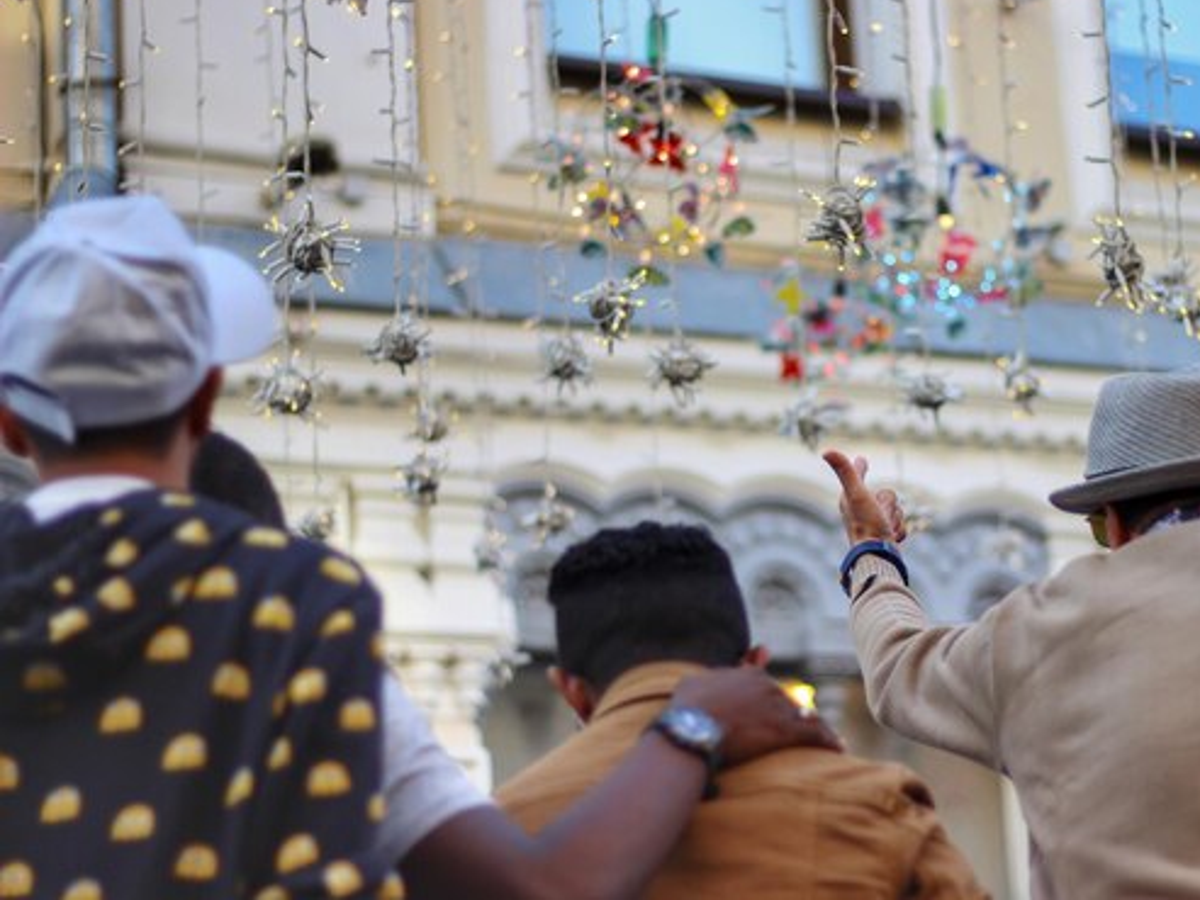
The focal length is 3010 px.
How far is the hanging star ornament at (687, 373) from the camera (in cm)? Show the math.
Edge pixels: (652, 355), (697, 387)
Physical size ~ 12.0 cm
Size in the image = sqrt((697 - 652)**2 + (387 - 355)**2) = 55 px
Depth = focal length * physical size / size in the image = 3010 * 12.0 / 55 = 656.7 cm
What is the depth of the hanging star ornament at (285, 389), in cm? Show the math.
Edge pixels: (255, 396), (315, 396)
Physical size ~ 12.3 cm
Size in the image = 315 - 255 = 60 px
Depth = focal length * physical size / size in the image = 3010 * 12.3 / 60 = 617.0 cm
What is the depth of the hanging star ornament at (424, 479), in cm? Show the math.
Edge pixels: (424, 451), (424, 506)
Physical size ~ 12.4 cm
Size in the image = 506 - 451 = 55 px
Depth = focal length * physical size / size in the image = 3010 * 12.4 / 55 = 678.6 cm
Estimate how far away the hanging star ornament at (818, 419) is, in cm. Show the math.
Edge pixels: (843, 399), (803, 445)
Physical size ~ 15.2 cm
Size in the image = sqrt((843 - 803)**2 + (445 - 399)**2) = 61 px
Depth = focal length * physical size / size in the image = 3010 * 15.2 / 61 = 750.0 cm
